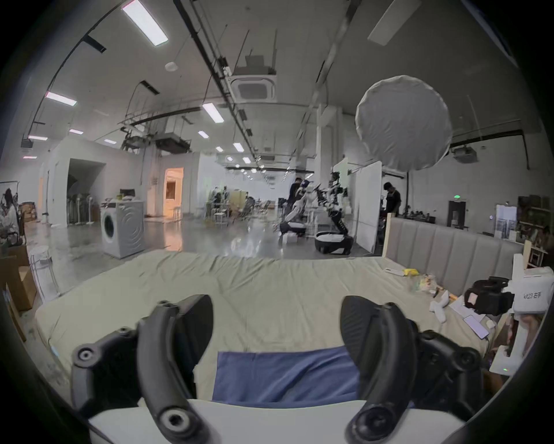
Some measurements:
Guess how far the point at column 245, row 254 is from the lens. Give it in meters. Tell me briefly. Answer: The depth of the point at column 245, row 254 is 2.80m.
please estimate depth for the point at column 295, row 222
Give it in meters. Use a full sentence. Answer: The camera depth at the point at column 295, row 222 is 4.41m.
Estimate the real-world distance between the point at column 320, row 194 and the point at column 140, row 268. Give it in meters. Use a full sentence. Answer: From the point at column 320, row 194 to the point at column 140, row 268 it is 2.79m.
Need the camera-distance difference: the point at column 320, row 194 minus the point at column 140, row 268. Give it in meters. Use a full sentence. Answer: The additional distance from the camera to the point at column 320, row 194, beyond the point at column 140, row 268, is 2.14m.
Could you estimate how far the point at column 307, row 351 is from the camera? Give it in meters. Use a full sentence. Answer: In this image, the depth of the point at column 307, row 351 is roughly 0.37m.
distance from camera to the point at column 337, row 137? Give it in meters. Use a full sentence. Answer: The estimated depth of the point at column 337, row 137 from the camera is 5.86m.
